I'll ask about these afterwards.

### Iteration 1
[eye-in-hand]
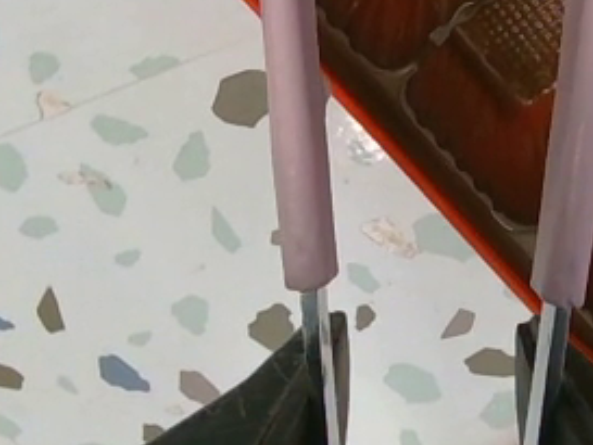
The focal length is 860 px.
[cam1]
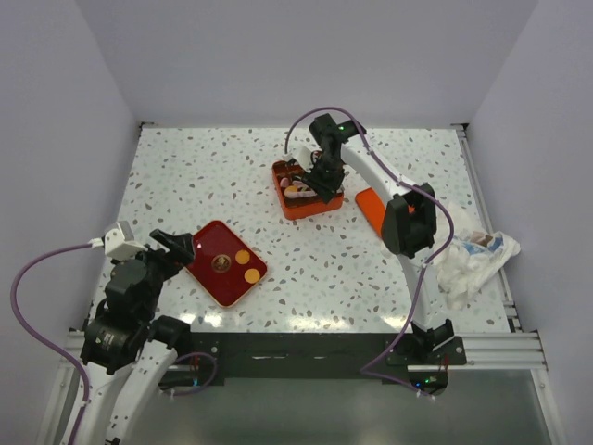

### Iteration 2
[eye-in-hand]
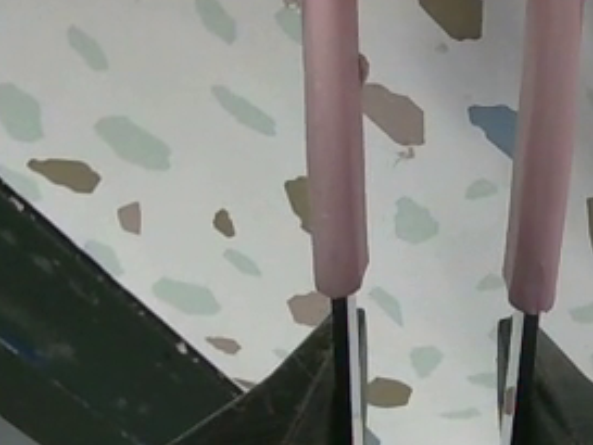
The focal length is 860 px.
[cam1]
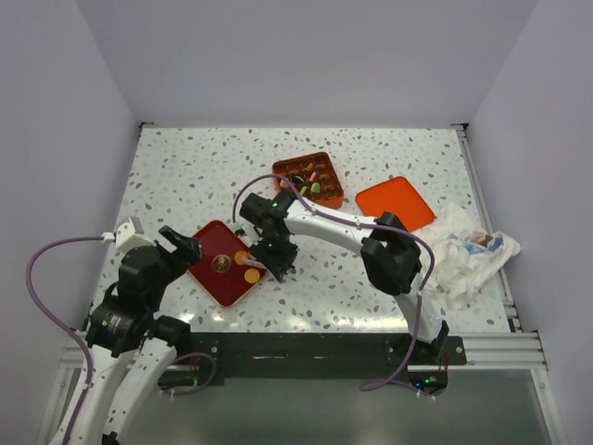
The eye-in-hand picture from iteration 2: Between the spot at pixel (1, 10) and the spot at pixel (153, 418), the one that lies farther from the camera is the spot at pixel (153, 418).
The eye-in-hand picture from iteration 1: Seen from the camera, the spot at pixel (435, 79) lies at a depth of 0.171 m.
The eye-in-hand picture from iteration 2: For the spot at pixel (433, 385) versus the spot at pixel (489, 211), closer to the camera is the spot at pixel (489, 211).
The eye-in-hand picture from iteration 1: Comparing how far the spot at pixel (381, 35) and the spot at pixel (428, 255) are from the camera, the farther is the spot at pixel (428, 255).
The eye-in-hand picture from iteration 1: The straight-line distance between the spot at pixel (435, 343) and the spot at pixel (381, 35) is 0.122 m.
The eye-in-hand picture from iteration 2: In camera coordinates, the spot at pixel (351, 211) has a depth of 0.098 m.
